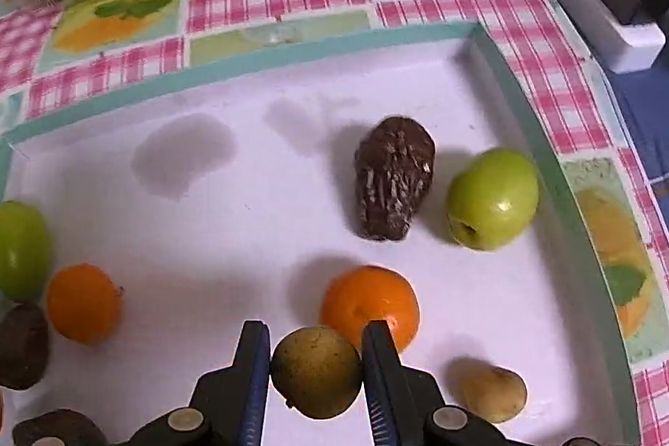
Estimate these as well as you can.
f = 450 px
Checking: how far is the brown scaly fruit at (394, 177) from my camera right now?
1: 9.3 cm
2: 18.7 cm
2: 18.7 cm
1 cm: is the brownish-green round fruit at (317, 372) wider than that?
1: No
2: Yes
2: Yes
Which is nearest the camera out of the brownish-green round fruit at (317, 372) and the small yellow fruit at (494, 392)?
1: the brownish-green round fruit
2: the small yellow fruit
1: the brownish-green round fruit
Looking at this photo, is the green apple or the white power strip farther from where the picture was taken?
1: the green apple
2: the white power strip
2: the white power strip
